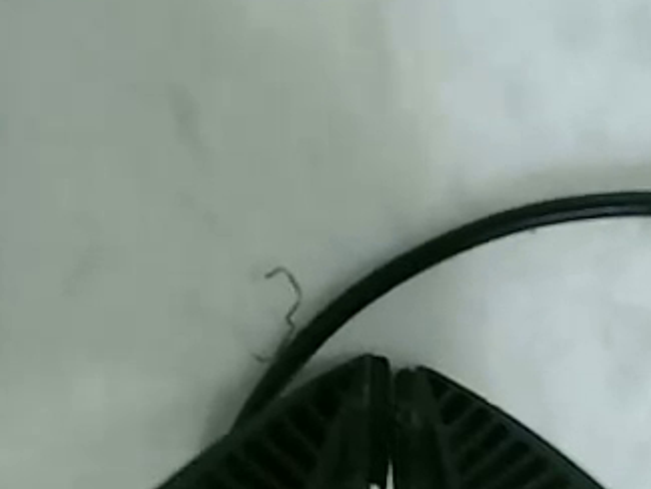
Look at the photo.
**Question:** Report the depth value at point (181, 245).
A: 24.5 cm
B: 12.3 cm
**Answer:** B

**Question:** I need the actual distance from point (83, 355) to point (181, 245), not the on-screen one.
A: 3.8 cm
B: 2.1 cm
**Answer:** B

**Question:** Which one is more in the foreground, point (281, 463) or point (83, 355)?
A: point (281, 463)
B: point (83, 355)
**Answer:** A

**Question:** the depth at point (443, 97)?
A: 21.9 cm
B: 11.4 cm
**Answer:** B

**Question:** Let me know the depth of point (191, 281).
A: 22.0 cm
B: 12.4 cm
C: 68.4 cm
D: 38.8 cm
**Answer:** B

**Question:** How far does point (89, 241) lie from the point of view of this shot?
A: 12.5 cm
B: 6.7 cm
C: 23.3 cm
**Answer:** A

**Question:** Tell me how far into the scene point (333, 181) sits, measured from the camera.
A: 7.1 cm
B: 11.8 cm
C: 4.2 cm
**Answer:** B

